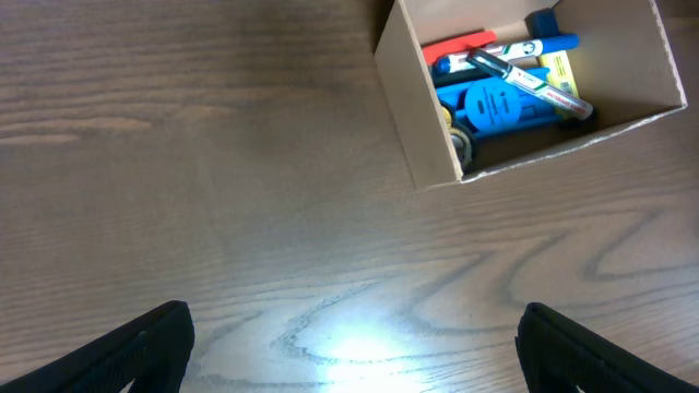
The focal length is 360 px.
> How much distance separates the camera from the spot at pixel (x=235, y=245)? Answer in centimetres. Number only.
31.2
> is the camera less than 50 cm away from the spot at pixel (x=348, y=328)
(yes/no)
Yes.
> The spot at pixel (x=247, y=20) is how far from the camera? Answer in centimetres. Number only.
32.4
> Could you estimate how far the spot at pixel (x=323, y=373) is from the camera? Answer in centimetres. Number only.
31.5
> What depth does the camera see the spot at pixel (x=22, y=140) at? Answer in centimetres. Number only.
29.6
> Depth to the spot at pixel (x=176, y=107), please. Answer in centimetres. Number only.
31.2
